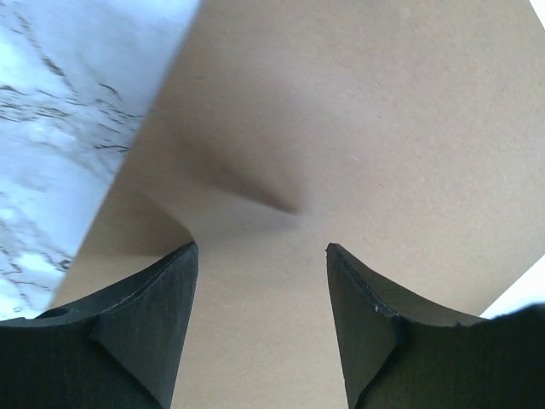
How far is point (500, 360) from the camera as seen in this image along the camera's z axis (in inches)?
1.56

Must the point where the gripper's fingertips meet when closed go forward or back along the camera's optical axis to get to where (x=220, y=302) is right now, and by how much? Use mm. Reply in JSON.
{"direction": "forward", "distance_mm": 28}

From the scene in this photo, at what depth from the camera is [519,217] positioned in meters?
0.225

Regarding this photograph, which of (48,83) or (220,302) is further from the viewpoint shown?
(220,302)

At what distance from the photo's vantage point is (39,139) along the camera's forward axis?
0.361 ft

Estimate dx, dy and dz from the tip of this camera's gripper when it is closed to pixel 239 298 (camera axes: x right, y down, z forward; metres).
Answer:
(-0.012, 0.030, 0.031)

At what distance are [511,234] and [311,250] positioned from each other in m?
0.158

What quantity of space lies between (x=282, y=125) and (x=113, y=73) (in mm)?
63

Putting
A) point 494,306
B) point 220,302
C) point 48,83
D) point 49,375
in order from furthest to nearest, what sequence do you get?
1. point 494,306
2. point 220,302
3. point 48,83
4. point 49,375

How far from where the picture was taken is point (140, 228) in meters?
0.139

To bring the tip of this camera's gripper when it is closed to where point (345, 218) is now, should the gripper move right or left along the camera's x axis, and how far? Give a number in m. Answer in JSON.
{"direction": "right", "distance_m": 0.043}

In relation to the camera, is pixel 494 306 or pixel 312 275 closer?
pixel 312 275

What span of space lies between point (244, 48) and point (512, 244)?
0.778 feet

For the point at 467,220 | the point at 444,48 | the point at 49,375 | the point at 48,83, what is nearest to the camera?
the point at 49,375

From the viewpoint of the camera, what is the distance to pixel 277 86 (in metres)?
0.126

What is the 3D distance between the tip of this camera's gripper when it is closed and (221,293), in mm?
41

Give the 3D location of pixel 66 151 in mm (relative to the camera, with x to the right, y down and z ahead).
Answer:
(-72, -20, 115)

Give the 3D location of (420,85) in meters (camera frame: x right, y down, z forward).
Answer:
(0.064, -0.054, 0.146)

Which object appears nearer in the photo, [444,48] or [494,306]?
[444,48]

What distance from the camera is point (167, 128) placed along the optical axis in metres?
0.121

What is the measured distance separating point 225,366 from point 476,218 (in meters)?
0.184

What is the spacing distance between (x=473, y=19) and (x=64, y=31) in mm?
153

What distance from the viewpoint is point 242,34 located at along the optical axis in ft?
0.371

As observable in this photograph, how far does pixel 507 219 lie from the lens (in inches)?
8.74

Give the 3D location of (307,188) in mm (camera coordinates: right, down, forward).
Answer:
(15, -9, 156)

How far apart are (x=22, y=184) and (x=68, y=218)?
0.019m

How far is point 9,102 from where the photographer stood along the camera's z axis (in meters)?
0.102
